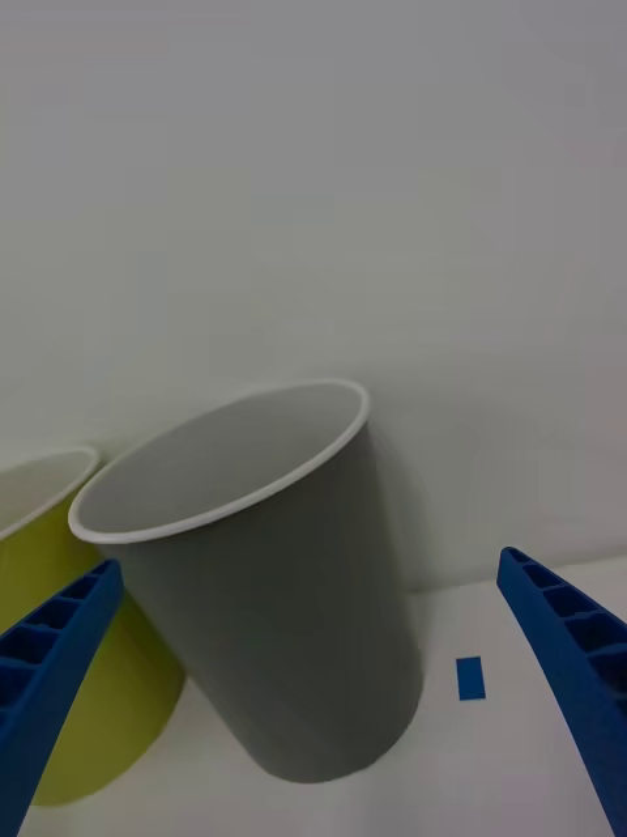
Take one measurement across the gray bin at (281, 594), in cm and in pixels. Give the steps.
Real size ≈ 26.6 cm
Edge pixels: (209, 412), (283, 778)
Apparent size = √((283 − 209)² + (778 − 412)²) = 373 px
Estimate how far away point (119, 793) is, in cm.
38.3
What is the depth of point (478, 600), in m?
0.438
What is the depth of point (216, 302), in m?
0.403
